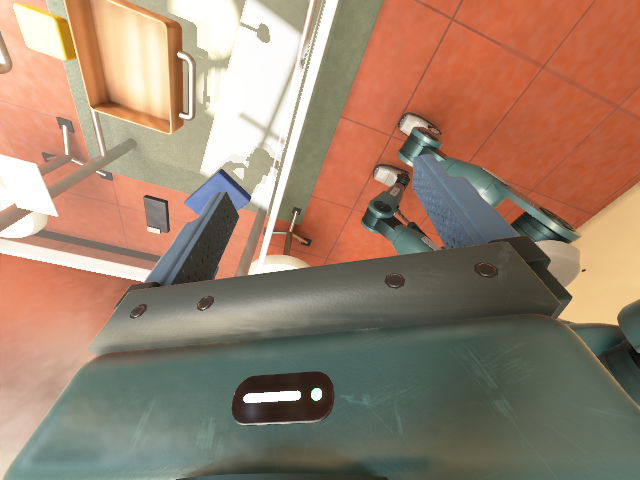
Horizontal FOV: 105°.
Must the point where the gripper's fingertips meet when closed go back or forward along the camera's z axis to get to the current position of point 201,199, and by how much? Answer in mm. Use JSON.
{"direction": "forward", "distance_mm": 409}

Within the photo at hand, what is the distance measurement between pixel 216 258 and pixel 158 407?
0.087m

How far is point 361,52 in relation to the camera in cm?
97.7

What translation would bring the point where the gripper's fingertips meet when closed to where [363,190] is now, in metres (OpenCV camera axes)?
(0.249, -0.251, 1.246)

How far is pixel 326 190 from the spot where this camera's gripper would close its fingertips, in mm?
1274

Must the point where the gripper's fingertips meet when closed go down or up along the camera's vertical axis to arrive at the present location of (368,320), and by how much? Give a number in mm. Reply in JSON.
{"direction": "down", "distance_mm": 49}

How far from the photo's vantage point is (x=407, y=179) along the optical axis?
1221mm

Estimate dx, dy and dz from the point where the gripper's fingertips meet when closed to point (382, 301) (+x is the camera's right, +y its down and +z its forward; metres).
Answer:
(0.015, 0.045, -0.093)

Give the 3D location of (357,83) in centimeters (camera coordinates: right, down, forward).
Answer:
(16.2, -67.6, 105.7)

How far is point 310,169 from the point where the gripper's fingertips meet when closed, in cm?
120.3

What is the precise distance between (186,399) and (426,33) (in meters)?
1.301

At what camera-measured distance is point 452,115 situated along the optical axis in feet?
3.726

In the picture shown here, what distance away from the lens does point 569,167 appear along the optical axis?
129.3 cm

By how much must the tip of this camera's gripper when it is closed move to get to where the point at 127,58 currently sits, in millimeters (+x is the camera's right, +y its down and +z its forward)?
(-317, -269, 255)

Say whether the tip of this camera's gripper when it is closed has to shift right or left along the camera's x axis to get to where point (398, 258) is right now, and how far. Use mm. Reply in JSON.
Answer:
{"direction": "right", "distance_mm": 22}

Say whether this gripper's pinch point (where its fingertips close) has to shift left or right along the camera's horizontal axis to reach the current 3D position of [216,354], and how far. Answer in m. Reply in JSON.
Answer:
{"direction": "left", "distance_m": 0.022}

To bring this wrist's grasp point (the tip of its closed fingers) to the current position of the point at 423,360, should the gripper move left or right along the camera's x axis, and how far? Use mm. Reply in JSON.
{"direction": "right", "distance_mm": 20}

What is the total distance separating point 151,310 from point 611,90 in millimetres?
1780

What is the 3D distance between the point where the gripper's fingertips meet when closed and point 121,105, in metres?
0.517

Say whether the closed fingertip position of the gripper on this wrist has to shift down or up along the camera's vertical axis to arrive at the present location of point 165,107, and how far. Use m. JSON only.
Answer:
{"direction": "up", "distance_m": 0.214}
